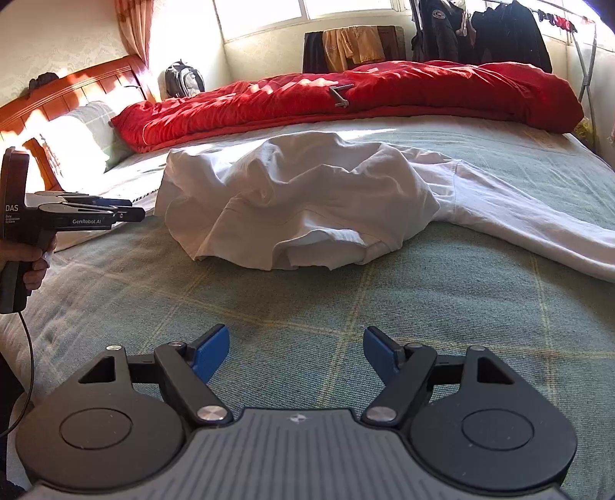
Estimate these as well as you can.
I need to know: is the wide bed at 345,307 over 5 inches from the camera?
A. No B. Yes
B
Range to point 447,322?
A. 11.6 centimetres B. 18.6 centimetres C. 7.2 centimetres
B
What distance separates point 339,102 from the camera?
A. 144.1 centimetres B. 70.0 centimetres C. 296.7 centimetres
B
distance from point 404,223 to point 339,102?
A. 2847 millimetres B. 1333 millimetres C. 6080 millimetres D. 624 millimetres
D
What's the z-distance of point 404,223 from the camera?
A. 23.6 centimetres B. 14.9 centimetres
A
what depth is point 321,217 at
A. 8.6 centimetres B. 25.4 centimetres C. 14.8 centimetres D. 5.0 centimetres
B
